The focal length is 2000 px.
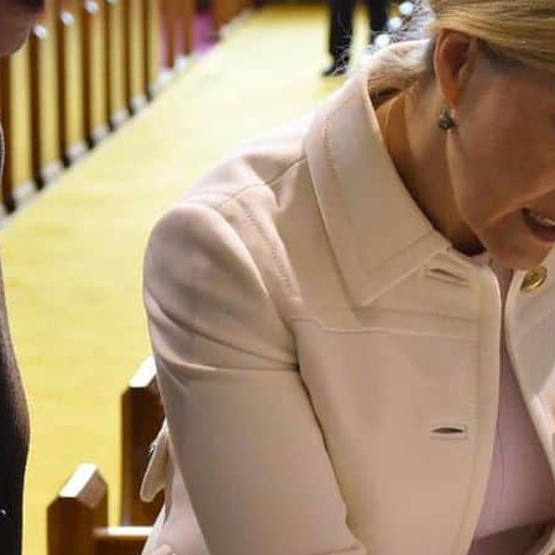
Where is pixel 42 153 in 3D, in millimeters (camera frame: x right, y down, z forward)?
(-978, -515, 8306)

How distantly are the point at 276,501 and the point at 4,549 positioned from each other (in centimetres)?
22

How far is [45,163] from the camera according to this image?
839cm

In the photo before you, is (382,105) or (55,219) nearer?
(382,105)

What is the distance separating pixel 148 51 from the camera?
34.4ft

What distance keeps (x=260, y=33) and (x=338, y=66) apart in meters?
12.2

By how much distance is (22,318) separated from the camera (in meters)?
6.19

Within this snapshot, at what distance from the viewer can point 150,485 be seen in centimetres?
171

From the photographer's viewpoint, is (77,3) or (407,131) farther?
(77,3)

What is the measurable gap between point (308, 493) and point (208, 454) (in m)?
0.08

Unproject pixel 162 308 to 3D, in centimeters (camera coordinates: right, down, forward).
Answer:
(-9, 2, 150)

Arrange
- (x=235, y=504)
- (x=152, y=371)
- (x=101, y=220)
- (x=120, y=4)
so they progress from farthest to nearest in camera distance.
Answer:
(x=120, y=4)
(x=101, y=220)
(x=152, y=371)
(x=235, y=504)

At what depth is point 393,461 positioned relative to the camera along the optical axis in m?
1.51

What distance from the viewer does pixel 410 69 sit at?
1.61 metres

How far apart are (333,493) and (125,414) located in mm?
1345

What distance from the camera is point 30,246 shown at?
23.3 feet

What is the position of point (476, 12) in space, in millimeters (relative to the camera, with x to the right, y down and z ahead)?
(144, -192, 1453)

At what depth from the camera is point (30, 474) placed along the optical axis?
4.68 metres

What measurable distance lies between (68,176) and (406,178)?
6.86m

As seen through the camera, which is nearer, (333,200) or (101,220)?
(333,200)

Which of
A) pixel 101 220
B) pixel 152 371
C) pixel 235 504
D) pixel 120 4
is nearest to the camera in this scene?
pixel 235 504

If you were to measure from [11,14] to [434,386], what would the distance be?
1.41 ft

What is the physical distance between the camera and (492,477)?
158cm
